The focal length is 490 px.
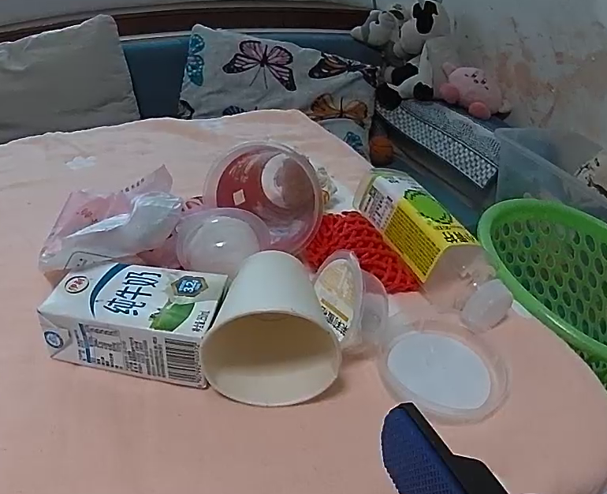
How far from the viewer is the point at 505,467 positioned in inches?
9.57

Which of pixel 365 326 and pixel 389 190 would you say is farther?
pixel 389 190

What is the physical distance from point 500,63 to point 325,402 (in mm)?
1351

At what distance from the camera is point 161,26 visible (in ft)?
5.042

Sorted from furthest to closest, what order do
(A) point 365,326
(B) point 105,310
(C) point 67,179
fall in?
(C) point 67,179, (A) point 365,326, (B) point 105,310

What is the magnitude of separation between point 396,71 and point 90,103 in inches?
37.76

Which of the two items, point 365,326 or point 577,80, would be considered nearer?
point 365,326

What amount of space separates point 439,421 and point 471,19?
144.2 cm

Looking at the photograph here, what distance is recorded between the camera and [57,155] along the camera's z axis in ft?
1.916

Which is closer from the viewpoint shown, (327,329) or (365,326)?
(327,329)

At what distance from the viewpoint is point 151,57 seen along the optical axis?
51.04 inches

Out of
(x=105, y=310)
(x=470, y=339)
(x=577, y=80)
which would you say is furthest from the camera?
(x=577, y=80)

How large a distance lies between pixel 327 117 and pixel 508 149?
0.576 metres

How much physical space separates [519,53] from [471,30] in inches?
8.60

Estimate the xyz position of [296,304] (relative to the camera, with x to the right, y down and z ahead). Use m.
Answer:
(-0.004, 0.030, 0.253)

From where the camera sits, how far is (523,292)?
1.244 ft

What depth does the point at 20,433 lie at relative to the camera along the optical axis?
222 mm

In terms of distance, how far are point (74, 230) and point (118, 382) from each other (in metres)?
0.112

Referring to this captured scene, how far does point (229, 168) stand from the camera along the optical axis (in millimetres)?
368

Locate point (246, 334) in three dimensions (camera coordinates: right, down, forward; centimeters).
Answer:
(-3.0, 4.7, 25.9)

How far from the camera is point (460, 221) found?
1171 millimetres

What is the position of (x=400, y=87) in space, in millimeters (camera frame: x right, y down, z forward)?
(320, -490, 1453)

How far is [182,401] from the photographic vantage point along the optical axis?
10.37 inches
